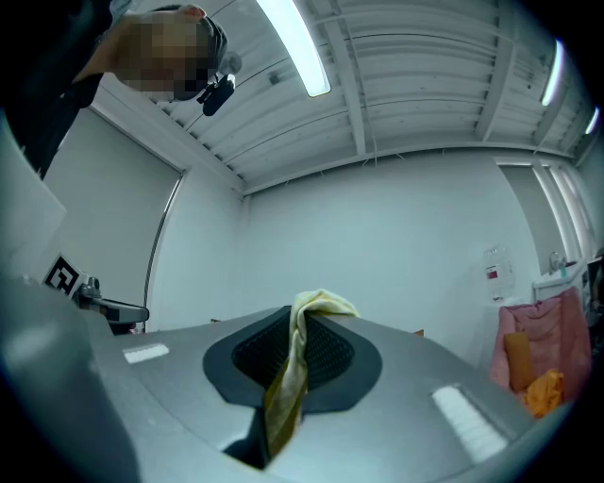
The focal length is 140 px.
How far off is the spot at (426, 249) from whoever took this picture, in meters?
It's 1.103 m away.
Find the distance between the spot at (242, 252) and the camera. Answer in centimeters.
Roughly 195.4 cm from the viewpoint.
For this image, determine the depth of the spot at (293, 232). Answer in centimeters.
174.3 cm from the camera.
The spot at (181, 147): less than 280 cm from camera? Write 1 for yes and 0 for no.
1
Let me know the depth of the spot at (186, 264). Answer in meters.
1.308 m or so.
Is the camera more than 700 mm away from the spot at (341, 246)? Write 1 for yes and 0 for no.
1
